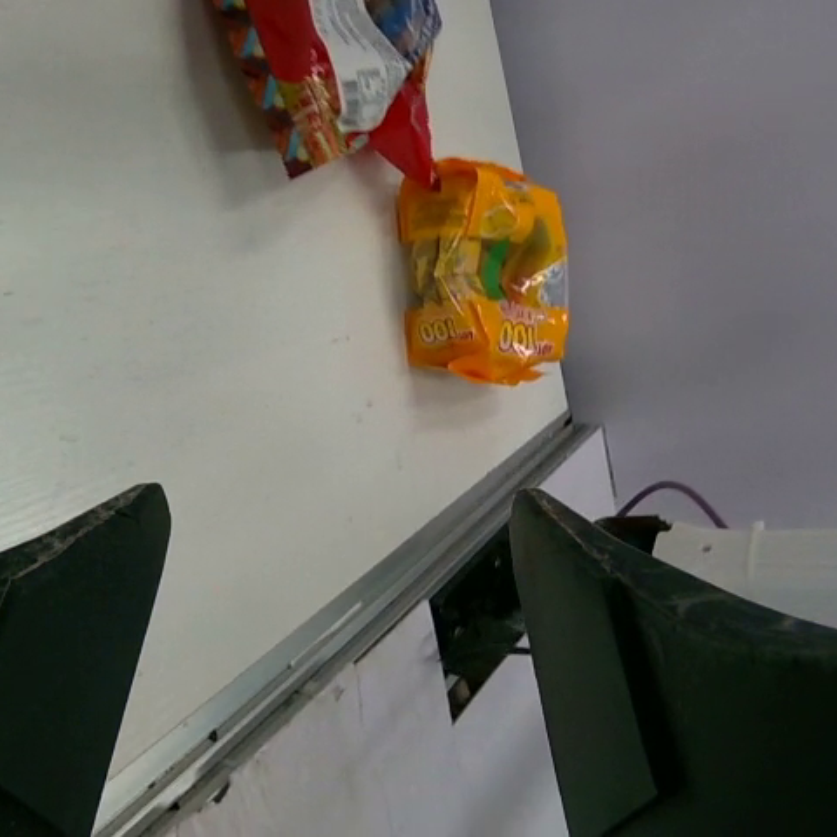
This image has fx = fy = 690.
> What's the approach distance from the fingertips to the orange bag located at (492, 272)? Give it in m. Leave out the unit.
0.335
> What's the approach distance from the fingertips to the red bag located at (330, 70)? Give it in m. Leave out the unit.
0.281
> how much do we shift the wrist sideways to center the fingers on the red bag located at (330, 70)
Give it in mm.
12 left
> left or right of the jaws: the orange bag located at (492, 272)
right
